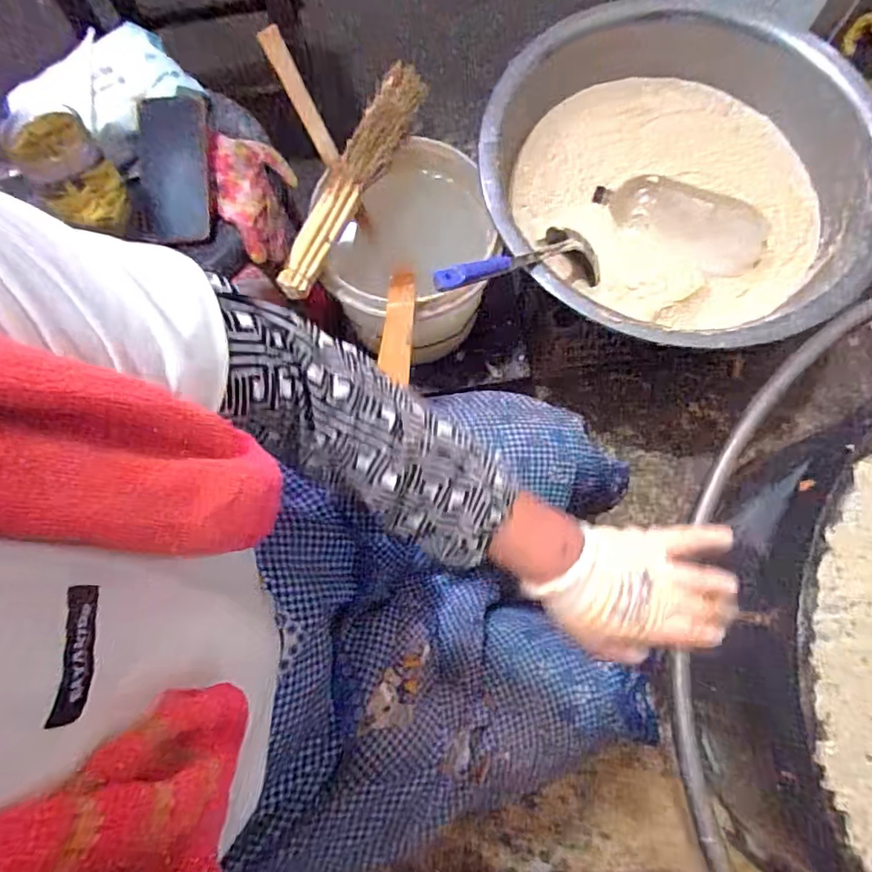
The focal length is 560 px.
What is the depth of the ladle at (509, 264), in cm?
68.2
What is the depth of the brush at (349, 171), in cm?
72.7
